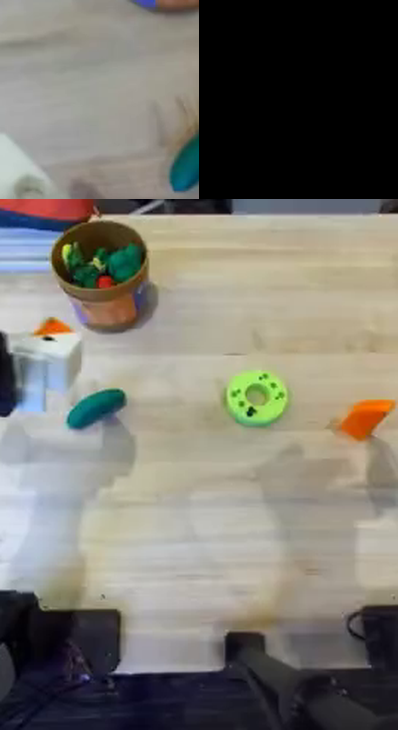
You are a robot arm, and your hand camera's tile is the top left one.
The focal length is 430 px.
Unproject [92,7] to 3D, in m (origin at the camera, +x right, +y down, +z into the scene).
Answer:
(-0.008, -0.097, 0.451)

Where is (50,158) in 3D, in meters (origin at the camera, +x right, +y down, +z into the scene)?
(-0.046, 0.055, 0.400)

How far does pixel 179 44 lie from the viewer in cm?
42.7

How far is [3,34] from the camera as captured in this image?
45.0cm

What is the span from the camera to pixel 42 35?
44.5 cm

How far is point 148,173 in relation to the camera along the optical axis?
386mm

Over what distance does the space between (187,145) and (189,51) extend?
0.10 metres

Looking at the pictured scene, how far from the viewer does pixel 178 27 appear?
0.43 metres

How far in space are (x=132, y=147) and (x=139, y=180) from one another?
30 mm

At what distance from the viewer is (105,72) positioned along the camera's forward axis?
42.4 centimetres

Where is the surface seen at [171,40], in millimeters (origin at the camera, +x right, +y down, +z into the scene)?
(72, -59, 429)

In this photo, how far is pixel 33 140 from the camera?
0.41 metres

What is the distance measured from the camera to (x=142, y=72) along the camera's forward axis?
420 millimetres

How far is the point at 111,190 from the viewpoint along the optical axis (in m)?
0.39
